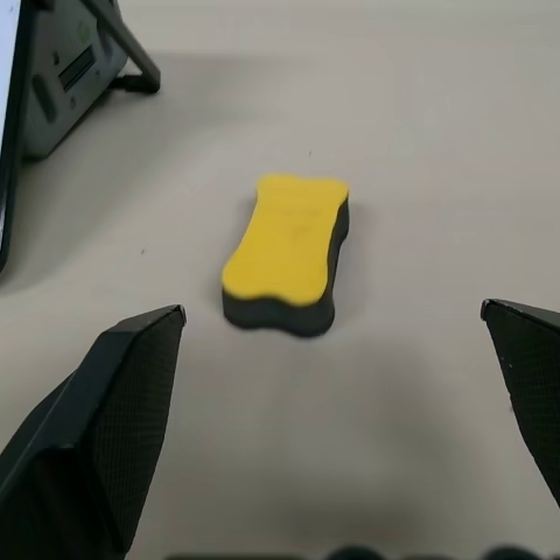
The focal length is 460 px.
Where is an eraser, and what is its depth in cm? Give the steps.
Location: (285, 251)
Edges: (238, 245), (337, 262)
Size in pixels = √((337 − 238)² + (262 − 245)²) = 100 px
Physical size ≈ 3.3 cm
Depth = focal length × physical size ÷ size in pixels = 460 × 3.3 ÷ 100 = 15.2 cm
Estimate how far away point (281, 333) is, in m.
0.149
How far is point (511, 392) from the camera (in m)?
0.093
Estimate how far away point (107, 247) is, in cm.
17.5
